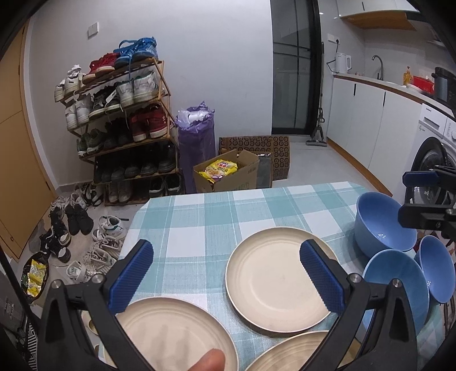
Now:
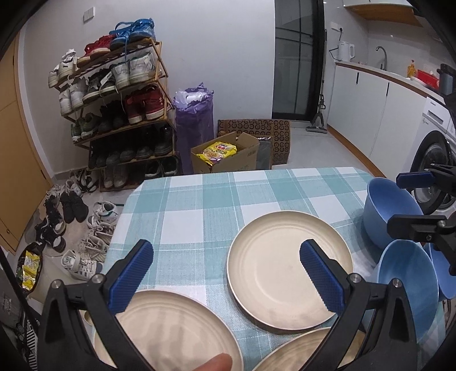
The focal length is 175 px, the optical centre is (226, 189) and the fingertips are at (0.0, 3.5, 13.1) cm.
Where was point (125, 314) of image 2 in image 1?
[131, 320]
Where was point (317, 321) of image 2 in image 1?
[309, 324]
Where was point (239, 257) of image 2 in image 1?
[237, 269]
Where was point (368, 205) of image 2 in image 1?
[358, 220]
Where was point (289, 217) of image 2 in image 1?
[283, 232]
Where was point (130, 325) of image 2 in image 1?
[134, 330]
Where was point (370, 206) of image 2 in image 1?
[359, 221]
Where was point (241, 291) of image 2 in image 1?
[238, 299]
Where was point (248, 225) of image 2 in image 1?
[245, 240]
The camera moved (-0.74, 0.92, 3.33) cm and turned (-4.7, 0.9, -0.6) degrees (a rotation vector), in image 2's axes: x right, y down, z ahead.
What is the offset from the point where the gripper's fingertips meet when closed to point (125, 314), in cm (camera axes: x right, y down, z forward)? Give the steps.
Same point in image 1: (131, 320)
Lens distortion: too large to triangulate
Depth by eye ~ 16.5 cm
Right of the camera ~ -14.0 cm
Down from the camera ~ 17.4 cm
From the fingertips = (right, down, depth) - fingertips = (-14.0, 17.4, 16.5) - (0.0, 3.5, 13.1) = (-14.0, 13.9, 3.4) cm
Would the fingertips close on that exact spot? no
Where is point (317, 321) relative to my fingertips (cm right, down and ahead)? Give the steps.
Same point in image 1: (309, 324)
Lens distortion: too large to triangulate
Depth by eye ~ 15.8 cm
Right of the camera ~ 12.1 cm
Down from the camera ~ 17.4 cm
From the fingertips = (right, down, depth) - fingertips = (12.1, 17.4, 15.8) - (0.0, 3.5, 13.1) = (12.1, 13.9, 2.7) cm
Would the fingertips close on that exact spot? no
